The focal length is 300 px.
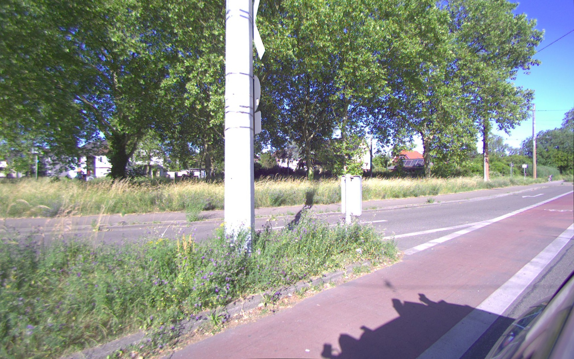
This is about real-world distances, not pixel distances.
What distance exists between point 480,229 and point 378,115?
26.1m

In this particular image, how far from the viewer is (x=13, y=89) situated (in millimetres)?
13114

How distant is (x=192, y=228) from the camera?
8.99 metres

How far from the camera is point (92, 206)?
11026 millimetres

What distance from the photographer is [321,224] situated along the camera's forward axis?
9.37 metres

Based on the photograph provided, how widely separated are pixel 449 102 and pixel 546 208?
1104 centimetres

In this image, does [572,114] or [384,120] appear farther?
[572,114]

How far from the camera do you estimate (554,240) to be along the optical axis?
6743mm

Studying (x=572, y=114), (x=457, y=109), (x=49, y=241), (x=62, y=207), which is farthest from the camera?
(x=572, y=114)

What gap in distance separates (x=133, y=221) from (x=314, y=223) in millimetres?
5743

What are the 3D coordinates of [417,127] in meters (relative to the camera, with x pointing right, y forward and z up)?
(13.60, 29.95, 4.71)

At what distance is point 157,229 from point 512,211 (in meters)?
13.3

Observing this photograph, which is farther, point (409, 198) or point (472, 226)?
point (409, 198)

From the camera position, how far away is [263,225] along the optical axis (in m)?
9.43

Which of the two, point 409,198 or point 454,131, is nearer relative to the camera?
point 409,198

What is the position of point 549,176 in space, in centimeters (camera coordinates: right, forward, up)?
(3903, 4341, 2)

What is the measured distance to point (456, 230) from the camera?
8050mm

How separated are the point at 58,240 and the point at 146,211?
4.05 metres

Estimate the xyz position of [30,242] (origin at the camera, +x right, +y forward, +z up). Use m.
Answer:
(-5.99, 7.04, -1.51)

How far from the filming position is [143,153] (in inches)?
2216

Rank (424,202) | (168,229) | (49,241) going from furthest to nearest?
(424,202) > (168,229) > (49,241)

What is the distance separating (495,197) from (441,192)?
9.76 ft

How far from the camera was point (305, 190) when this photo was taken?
586 inches
